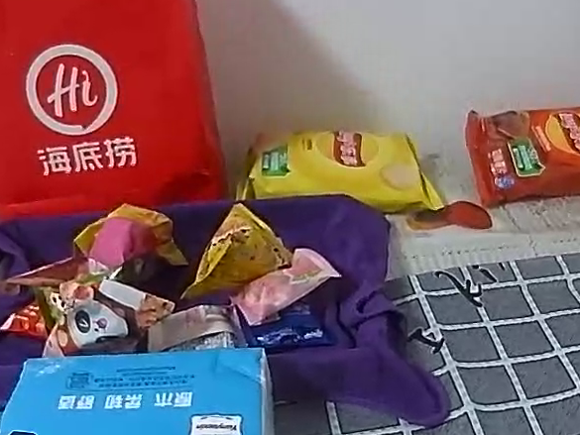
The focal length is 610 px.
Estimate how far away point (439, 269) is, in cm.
49.7
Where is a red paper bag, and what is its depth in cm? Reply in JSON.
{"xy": [80, 73], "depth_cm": 47.7}
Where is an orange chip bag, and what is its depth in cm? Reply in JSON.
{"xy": [556, 153], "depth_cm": 57.6}
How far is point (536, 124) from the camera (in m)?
0.600
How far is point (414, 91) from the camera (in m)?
0.644
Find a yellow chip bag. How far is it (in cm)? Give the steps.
Position in the image: (343, 167)
Endpoints: (247, 163), (426, 176)
Size in the image = √((426 - 247)² + (176 - 163)²) = 179 px
Real size ≈ 17.1 cm
Depth = focal length · real size / size in the image = 610 · 17.1 / 179 = 58.3 cm
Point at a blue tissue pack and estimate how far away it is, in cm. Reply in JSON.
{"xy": [145, 430], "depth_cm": 30.6}
